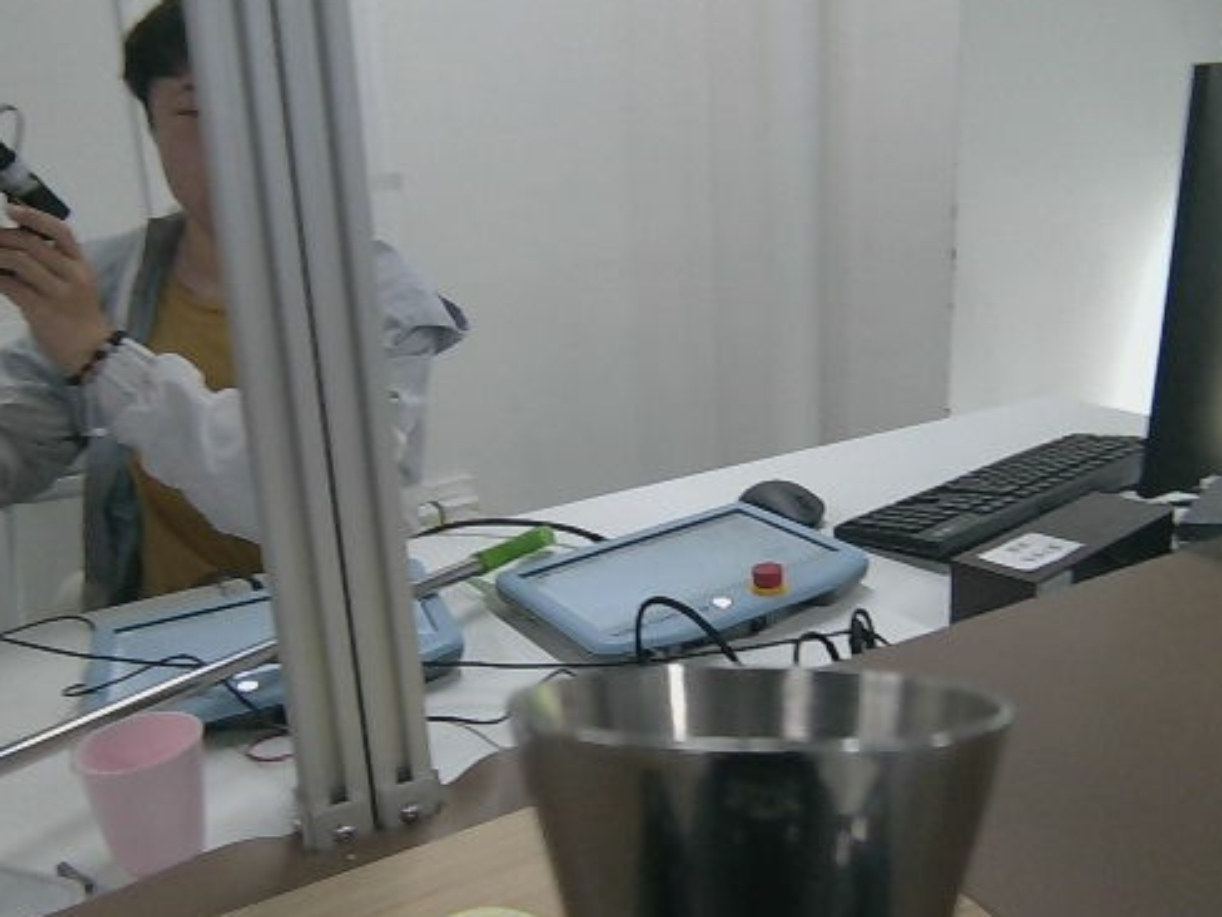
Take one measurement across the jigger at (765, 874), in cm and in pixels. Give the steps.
Real size: about 7.6 cm
Opposite edges: (554, 874), (965, 874)
Size in the image = 965 - 554 = 411 px
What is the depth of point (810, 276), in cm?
263.8
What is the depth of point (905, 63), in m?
2.322
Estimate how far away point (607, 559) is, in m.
1.137
